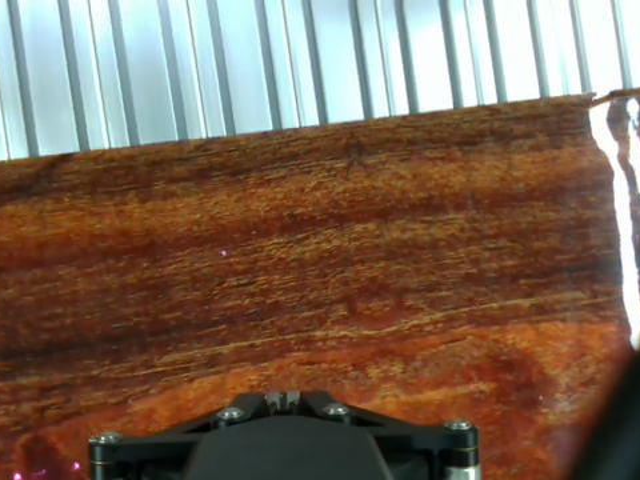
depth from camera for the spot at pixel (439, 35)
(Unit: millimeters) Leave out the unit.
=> 539
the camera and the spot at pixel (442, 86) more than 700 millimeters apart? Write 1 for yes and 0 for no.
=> 0
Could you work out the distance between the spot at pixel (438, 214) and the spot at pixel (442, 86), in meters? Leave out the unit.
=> 0.112
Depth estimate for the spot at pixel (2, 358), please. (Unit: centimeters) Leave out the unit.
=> 47.5
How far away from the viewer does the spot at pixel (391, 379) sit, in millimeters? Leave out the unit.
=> 525
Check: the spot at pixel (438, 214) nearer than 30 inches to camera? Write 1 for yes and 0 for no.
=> 1
